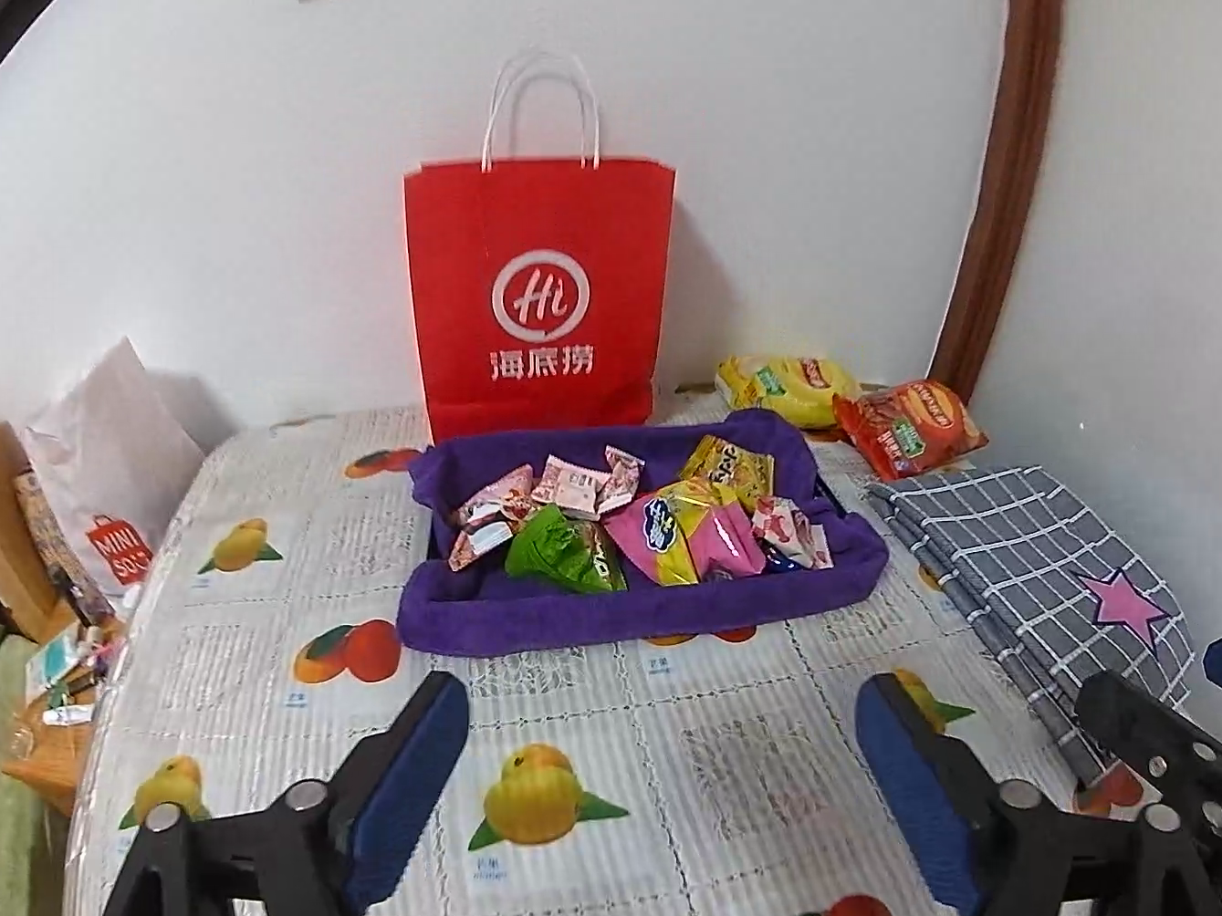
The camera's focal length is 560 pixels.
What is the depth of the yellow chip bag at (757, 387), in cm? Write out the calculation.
True size ≈ 13.8 cm
Edge pixels: (716, 382), (833, 396)
Size in pixels = √((833 − 716)² + (396 − 382)²) = 118 px
Depth = focal length × true size ÷ size in pixels = 560 × 13.8 ÷ 118 = 65.5 cm
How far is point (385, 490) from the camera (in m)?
0.471
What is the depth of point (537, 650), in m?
0.355
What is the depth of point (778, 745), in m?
0.317
